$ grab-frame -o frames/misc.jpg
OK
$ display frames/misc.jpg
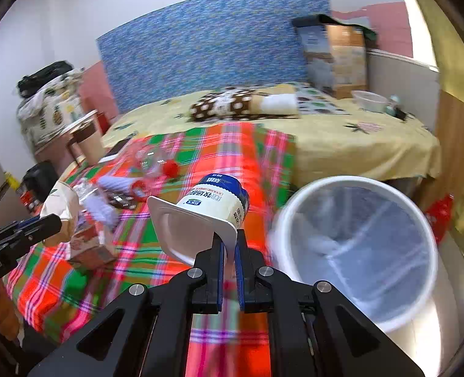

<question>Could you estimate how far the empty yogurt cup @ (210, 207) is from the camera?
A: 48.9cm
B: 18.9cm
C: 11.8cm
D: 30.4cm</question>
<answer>C</answer>
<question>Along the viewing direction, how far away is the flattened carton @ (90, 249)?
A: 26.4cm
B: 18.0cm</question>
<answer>B</answer>
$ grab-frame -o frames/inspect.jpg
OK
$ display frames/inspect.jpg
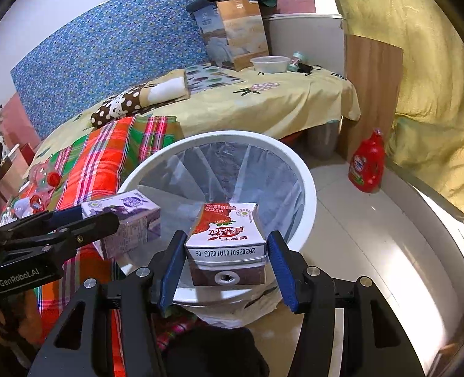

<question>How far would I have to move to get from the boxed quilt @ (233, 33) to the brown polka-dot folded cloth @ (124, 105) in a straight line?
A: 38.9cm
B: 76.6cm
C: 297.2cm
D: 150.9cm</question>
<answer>B</answer>
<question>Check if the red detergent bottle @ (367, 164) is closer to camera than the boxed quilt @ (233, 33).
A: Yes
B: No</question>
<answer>A</answer>
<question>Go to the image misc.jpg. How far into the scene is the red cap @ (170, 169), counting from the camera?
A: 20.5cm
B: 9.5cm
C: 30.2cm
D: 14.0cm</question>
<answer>C</answer>
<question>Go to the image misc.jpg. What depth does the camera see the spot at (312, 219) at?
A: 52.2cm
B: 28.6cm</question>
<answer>B</answer>
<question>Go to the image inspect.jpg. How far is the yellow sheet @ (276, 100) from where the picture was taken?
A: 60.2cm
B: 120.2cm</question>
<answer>A</answer>
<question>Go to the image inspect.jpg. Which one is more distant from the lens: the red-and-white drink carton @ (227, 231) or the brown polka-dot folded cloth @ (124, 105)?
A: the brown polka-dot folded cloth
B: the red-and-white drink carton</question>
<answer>A</answer>
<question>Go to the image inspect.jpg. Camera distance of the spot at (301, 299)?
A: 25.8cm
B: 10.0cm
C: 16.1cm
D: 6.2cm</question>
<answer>D</answer>
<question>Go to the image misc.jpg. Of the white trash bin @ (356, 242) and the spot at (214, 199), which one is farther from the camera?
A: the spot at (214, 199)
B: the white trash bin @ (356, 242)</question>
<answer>B</answer>
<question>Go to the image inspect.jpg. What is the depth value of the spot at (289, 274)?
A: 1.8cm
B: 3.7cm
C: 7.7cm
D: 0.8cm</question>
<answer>C</answer>
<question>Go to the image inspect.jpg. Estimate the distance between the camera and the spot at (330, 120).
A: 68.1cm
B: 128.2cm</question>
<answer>A</answer>
